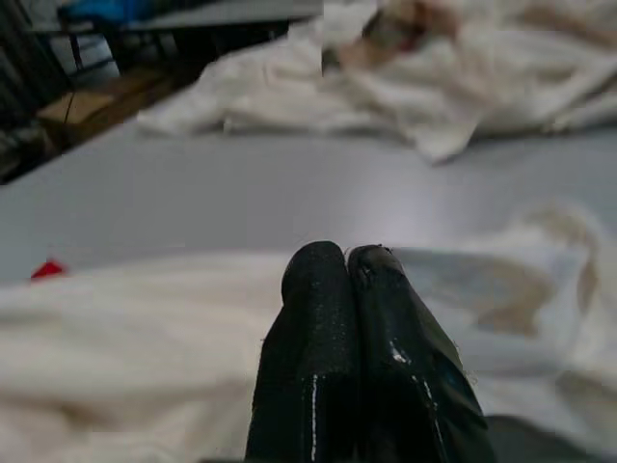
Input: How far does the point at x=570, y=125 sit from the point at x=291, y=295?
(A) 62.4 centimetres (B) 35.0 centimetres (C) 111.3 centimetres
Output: (B) 35.0 centimetres
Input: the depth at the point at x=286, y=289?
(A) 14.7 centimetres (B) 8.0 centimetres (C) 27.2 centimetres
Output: (B) 8.0 centimetres
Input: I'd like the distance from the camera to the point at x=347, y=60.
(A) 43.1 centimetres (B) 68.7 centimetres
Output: (A) 43.1 centimetres
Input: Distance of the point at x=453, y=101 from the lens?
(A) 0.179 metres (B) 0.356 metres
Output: (B) 0.356 metres
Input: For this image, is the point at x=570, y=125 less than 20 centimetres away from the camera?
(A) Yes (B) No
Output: (B) No
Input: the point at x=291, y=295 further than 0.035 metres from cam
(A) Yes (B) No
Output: (A) Yes
